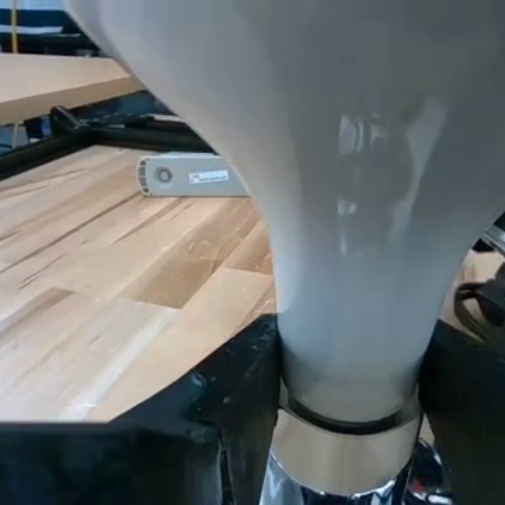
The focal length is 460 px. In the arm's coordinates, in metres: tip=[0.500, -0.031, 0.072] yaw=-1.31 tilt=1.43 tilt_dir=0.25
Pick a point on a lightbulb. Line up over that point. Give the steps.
Lightbulb: pixel (389, 111)
Going straight down, the gripper lands: below the picture
Offset right in the picture ≈ -0.002 m
Offset up in the picture ≈ -0.035 m (as if seen from straight overhead; perspective puts the point's pixel above the landing spot)
Picture right, in the arm's axes = (cos(yaw), sin(yaw)) = (cos(-1.31), sin(-1.31)) = (0.258, -0.966)
Picture up, in the arm's axes = (-sin(yaw), cos(yaw)) = (0.966, 0.258)
Move = offset right * picture right + offset up * picture up = -0.002 * (0.258, -0.966) + (-0.035) * (0.966, 0.258) = (-0.034, -0.007) m
New position = tip + move = (0.500, -0.031) + (-0.034, -0.007) = (0.466, -0.038) m
Length of the move = sqrt((-0.034)^2 + (-0.007)^2) = 0.035 m
Lined up before the move (within 0.02 m)? 0.035 >= 0.02, so no
